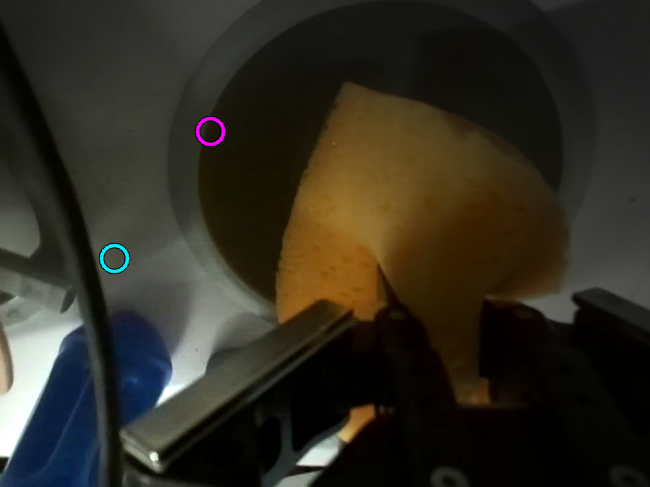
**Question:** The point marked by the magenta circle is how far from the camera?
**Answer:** 18.8 cm

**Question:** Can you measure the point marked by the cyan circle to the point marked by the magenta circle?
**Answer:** 7.8 cm

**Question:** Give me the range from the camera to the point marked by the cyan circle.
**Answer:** 22.3 cm

